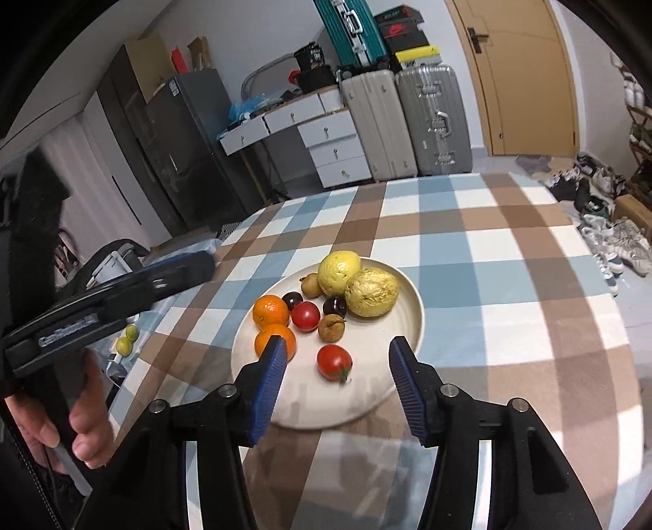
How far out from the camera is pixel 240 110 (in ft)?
6.339

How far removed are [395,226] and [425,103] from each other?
4.622 ft

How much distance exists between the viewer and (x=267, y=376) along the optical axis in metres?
0.092

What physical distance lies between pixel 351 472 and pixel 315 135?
1.960 metres

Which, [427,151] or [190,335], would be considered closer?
[190,335]

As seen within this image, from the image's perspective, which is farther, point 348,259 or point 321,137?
point 321,137

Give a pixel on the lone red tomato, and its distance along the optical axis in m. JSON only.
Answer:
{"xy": [334, 362], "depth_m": 0.227}

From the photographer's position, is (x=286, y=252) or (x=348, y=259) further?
(x=286, y=252)

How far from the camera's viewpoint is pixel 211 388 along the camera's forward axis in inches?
10.97

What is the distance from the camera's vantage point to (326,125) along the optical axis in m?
1.573

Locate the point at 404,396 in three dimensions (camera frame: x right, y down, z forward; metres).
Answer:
(0.029, 0.049, 0.095)

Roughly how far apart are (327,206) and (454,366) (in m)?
0.453

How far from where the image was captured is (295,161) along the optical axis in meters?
2.523

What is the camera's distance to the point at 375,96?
4.253 ft

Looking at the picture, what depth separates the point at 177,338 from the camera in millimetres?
385

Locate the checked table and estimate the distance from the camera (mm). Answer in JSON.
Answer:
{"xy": [509, 253], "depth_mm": 278}

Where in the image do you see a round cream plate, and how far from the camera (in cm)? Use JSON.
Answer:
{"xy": [408, 326], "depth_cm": 25.0}

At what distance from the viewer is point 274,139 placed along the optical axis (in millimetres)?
2394

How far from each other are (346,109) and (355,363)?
1750mm

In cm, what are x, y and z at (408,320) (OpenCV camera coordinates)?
(7.6, 4.1, 25.5)
